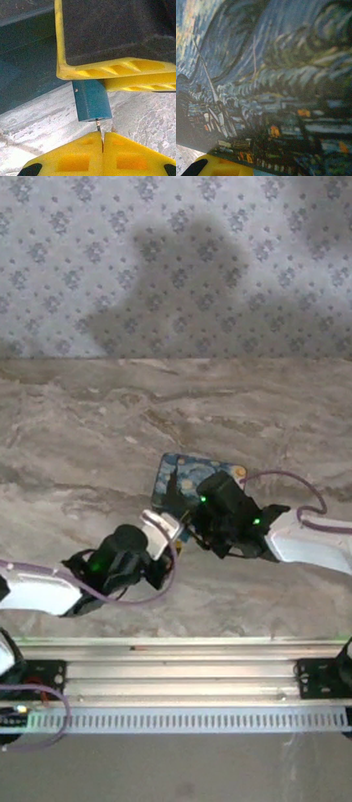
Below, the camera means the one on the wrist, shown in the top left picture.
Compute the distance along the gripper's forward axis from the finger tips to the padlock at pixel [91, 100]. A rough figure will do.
0.01 meters forward.

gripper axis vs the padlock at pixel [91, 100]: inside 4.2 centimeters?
yep

